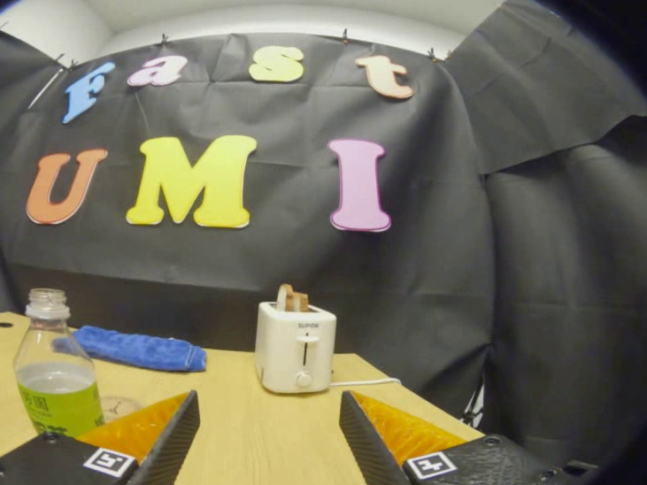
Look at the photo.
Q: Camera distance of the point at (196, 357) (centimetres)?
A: 52.4 cm
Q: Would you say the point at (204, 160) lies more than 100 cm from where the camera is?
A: nope
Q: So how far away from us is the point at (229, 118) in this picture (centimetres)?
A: 79.3 cm
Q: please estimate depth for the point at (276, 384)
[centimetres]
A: 42.5 cm
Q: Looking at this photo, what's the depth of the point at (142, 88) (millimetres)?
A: 774 mm
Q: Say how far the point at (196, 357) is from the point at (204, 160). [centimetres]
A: 59.6 cm
